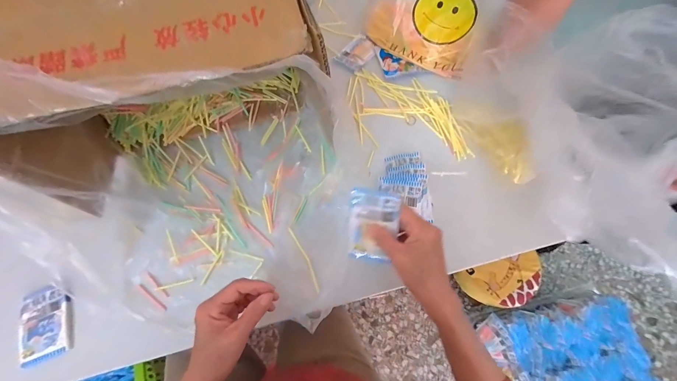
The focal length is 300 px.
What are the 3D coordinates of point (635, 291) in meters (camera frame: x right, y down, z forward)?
(1.093, 0.371, 1.087)

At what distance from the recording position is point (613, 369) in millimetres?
855

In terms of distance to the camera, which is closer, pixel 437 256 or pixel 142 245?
pixel 437 256

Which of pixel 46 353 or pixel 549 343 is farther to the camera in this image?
pixel 549 343

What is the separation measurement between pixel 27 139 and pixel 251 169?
288mm

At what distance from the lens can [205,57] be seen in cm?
32.3

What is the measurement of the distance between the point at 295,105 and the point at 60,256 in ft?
1.422

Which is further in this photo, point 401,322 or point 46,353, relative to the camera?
point 401,322

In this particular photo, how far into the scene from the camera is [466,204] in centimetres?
62.9

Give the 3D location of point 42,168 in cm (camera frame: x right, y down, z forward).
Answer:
(-36.9, -2.7, 36.7)

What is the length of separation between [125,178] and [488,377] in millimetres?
617

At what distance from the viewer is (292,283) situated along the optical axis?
0.453m

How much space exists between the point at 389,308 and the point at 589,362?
58.5 cm

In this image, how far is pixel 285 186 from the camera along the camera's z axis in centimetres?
52.4

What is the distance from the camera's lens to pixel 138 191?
1.706 ft

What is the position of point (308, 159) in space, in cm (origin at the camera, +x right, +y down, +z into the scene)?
(-5.5, -5.7, 54.2)

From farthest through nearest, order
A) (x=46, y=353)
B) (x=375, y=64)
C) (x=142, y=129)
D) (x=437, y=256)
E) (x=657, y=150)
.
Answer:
(x=375, y=64), (x=142, y=129), (x=46, y=353), (x=657, y=150), (x=437, y=256)

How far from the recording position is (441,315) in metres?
0.324

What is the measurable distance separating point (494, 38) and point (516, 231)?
14.25 inches

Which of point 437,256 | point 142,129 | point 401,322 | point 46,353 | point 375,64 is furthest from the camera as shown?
point 401,322

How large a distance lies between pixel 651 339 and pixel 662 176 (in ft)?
3.798

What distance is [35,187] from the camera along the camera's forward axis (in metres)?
0.375

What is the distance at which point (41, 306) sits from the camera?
457mm
